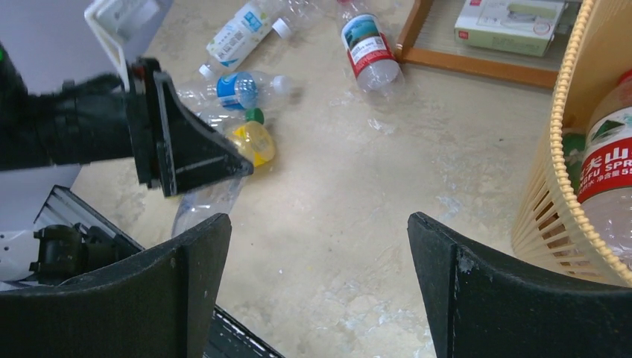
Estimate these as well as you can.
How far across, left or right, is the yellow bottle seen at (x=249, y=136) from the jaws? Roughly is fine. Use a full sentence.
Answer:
To line the gripper up with the yellow bottle seen at (x=249, y=136), it needs to move 4 inches to the left.
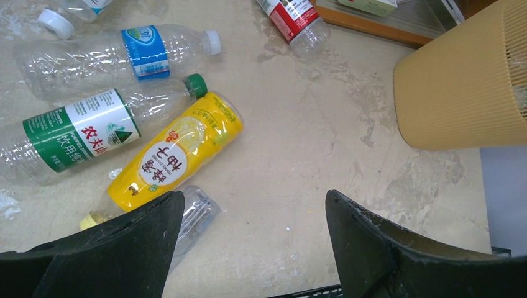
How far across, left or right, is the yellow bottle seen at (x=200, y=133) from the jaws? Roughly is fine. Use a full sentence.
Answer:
To line the gripper up with the yellow bottle seen at (x=200, y=133), it needs to move 3 inches to the left.
